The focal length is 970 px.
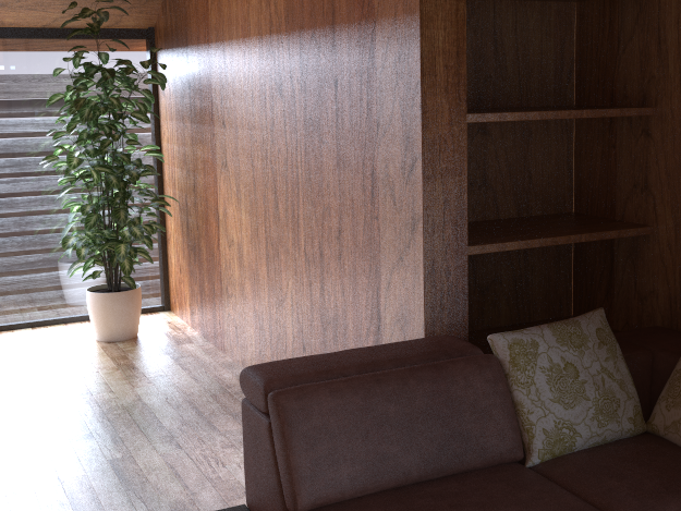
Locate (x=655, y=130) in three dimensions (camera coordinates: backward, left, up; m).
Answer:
(-2.97, -0.99, 0.39)

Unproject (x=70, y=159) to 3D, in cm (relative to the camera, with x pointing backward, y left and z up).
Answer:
(-449, 123, 44)

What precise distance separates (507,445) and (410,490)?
0.97 feet

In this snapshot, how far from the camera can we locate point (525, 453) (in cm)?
242

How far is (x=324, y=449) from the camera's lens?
2.21m

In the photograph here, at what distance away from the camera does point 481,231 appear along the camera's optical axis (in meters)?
3.02

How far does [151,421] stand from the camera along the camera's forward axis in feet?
12.2

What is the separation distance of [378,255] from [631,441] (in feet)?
3.08

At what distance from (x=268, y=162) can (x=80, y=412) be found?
1220mm

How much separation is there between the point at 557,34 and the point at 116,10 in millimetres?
2645

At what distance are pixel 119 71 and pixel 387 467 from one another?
10.2ft

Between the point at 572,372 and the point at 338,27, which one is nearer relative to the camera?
the point at 572,372

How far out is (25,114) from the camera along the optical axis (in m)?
5.10

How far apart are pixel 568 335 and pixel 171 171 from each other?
3135mm

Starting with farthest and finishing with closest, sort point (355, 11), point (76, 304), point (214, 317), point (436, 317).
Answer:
point (76, 304), point (214, 317), point (355, 11), point (436, 317)

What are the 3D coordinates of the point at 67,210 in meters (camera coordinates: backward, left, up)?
(-5.25, 1.45, 0.24)

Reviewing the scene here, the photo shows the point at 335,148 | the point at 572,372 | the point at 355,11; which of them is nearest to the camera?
the point at 572,372

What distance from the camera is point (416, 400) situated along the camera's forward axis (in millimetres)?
2332

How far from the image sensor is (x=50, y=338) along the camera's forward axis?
501 centimetres

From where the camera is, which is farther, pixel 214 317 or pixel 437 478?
pixel 214 317

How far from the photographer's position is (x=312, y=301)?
3.51 meters

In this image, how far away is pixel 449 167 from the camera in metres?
2.69
